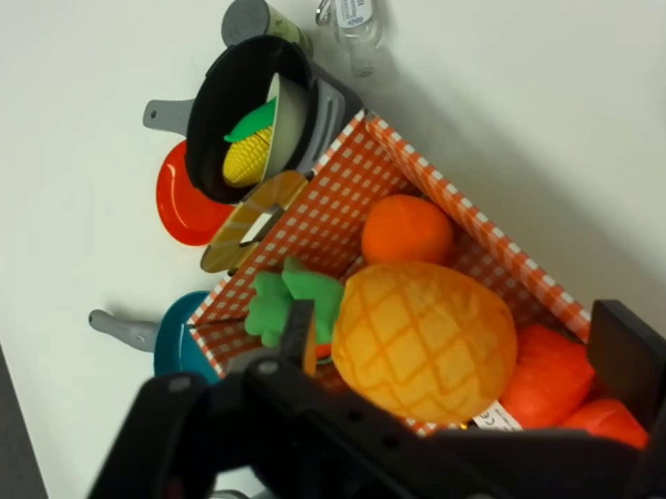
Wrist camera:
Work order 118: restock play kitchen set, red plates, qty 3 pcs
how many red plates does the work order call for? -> It calls for 3 pcs.
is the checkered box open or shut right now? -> open
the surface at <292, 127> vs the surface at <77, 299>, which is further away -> the surface at <77, 299>
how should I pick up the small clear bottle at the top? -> Grip it gently around the body and keep it upright in case there's liquid inside.
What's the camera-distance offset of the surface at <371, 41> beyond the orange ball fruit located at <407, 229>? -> 0.072m
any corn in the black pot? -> yes, a yellow cob
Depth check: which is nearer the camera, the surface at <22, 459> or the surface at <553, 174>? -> the surface at <553, 174>
